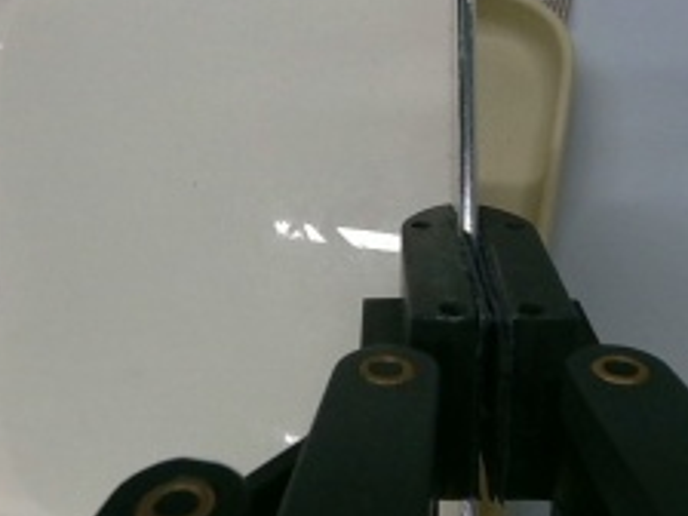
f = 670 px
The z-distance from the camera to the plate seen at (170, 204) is 6.8 inches.
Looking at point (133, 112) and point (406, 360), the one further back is point (133, 112).
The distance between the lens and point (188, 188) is 6.8 inches.
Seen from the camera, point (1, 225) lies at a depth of 7.7 inches.
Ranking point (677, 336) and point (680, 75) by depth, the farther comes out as point (680, 75).
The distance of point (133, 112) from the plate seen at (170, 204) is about 1.2 inches.
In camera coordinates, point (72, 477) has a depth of 6.9 inches.
